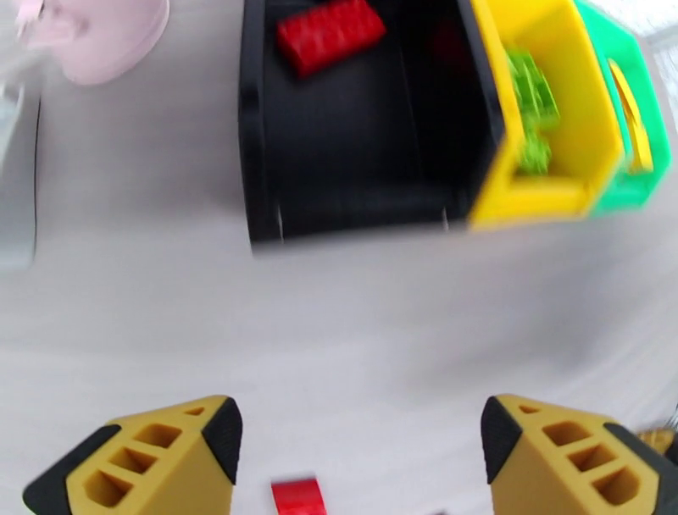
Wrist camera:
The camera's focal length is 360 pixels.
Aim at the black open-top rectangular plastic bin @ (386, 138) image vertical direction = up
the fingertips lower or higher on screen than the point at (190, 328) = lower
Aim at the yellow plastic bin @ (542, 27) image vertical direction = up
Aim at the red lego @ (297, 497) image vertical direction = down
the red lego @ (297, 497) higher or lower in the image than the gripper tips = lower
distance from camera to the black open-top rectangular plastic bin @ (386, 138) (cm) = 21.5
